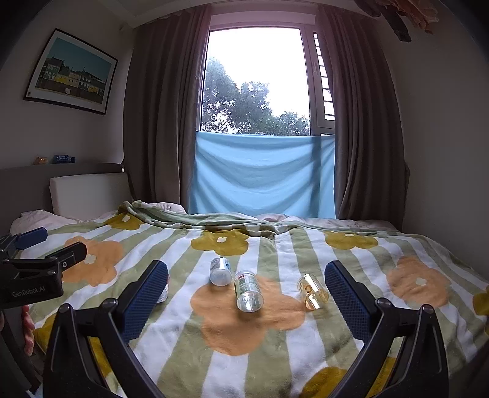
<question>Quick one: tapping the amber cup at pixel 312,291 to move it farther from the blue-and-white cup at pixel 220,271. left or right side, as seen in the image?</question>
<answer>left</answer>
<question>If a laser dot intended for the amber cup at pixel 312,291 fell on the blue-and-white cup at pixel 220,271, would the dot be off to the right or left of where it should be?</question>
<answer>left</answer>
